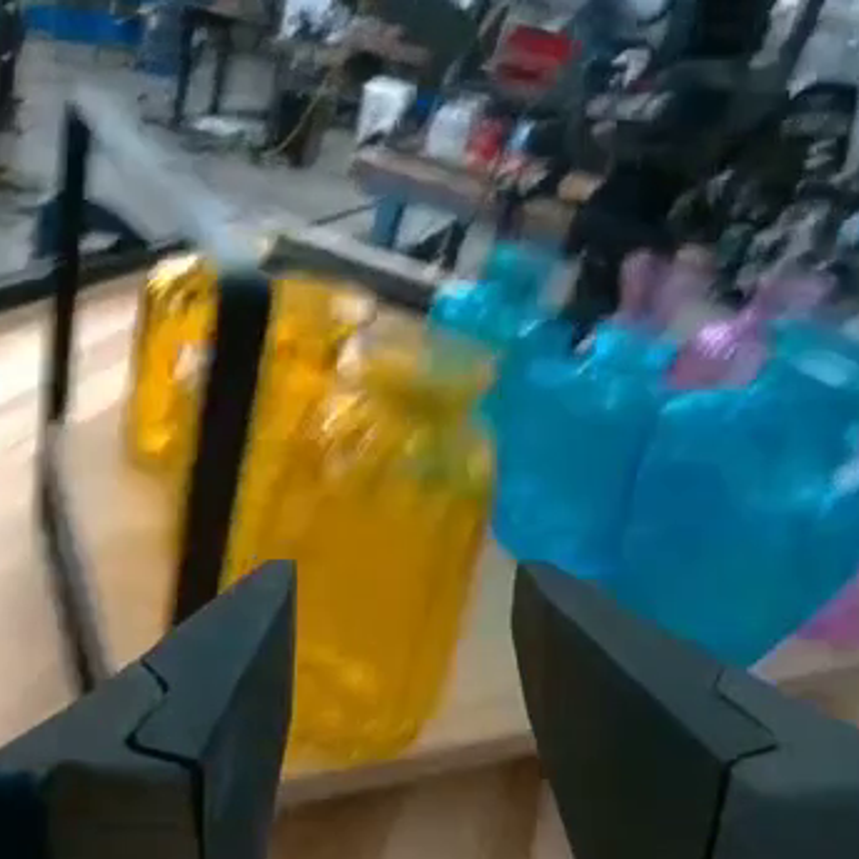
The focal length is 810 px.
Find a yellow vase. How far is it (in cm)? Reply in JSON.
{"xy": [378, 488], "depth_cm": 20.9}
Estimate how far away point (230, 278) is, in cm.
13.8
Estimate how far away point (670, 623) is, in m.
0.287
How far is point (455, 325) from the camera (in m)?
0.348
